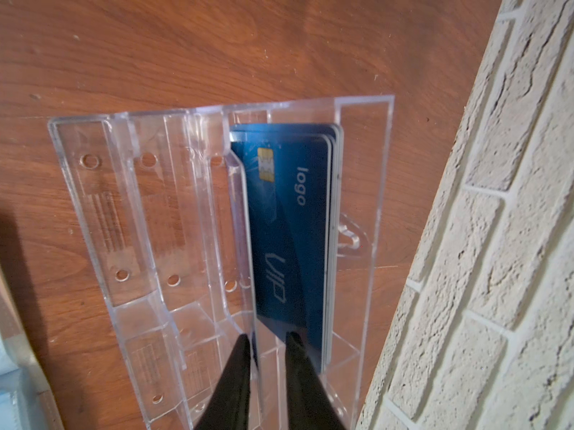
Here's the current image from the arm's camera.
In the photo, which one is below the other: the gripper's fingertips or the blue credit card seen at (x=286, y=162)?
The gripper's fingertips
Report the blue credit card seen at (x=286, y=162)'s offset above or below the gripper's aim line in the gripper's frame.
Up 0.066 meters
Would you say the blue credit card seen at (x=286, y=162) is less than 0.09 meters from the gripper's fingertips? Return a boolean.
True
